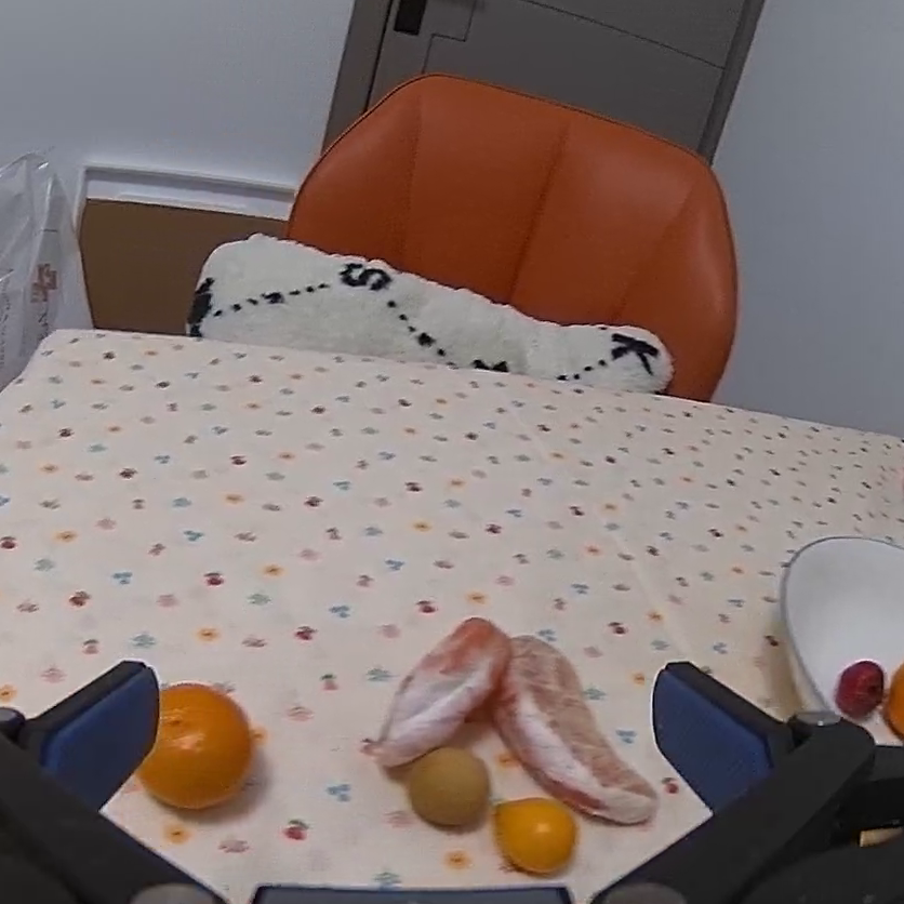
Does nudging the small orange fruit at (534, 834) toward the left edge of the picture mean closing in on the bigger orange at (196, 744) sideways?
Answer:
yes
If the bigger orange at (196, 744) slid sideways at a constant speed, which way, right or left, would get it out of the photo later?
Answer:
right
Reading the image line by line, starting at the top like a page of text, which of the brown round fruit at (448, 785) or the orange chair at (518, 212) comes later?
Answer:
the brown round fruit
